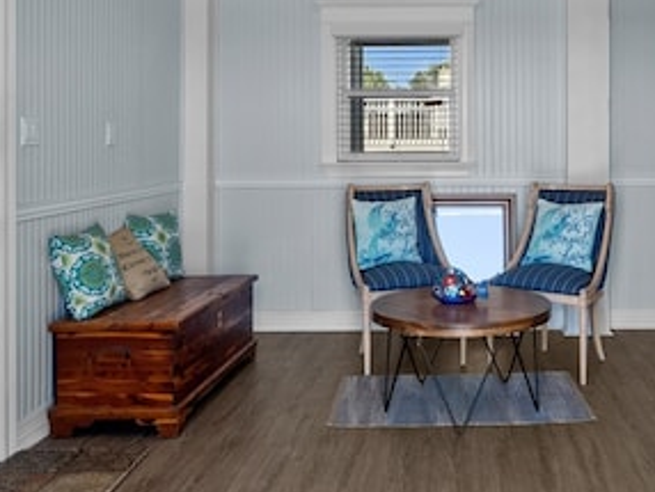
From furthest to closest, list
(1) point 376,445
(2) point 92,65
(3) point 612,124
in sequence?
1. (3) point 612,124
2. (2) point 92,65
3. (1) point 376,445

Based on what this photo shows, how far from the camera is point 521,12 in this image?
4670 mm

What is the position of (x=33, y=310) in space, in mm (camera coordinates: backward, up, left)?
(-3516, -240, 1183)

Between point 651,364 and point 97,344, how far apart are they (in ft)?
9.01

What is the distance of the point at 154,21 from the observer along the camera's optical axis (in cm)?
446

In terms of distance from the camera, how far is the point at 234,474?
307 cm

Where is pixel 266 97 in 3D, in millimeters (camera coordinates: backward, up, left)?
(-5033, 967, 376)

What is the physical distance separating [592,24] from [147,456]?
340cm

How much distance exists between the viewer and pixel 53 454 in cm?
342

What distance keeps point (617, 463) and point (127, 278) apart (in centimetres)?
233

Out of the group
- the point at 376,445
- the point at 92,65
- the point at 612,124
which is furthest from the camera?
the point at 612,124

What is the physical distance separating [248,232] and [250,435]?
1.95 m

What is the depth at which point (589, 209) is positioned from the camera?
4202mm

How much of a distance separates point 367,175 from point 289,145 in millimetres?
536

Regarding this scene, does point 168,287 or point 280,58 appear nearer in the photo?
point 168,287

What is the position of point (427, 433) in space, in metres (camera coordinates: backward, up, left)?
(-3.31, -0.77, -0.43)

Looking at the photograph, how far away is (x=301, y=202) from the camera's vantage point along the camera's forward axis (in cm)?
509

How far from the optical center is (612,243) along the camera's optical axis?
4.77 m

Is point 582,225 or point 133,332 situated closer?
point 133,332

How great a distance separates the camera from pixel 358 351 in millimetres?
4650

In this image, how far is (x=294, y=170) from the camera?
5068 mm

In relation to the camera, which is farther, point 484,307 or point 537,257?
point 537,257

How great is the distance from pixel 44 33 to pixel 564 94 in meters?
2.96
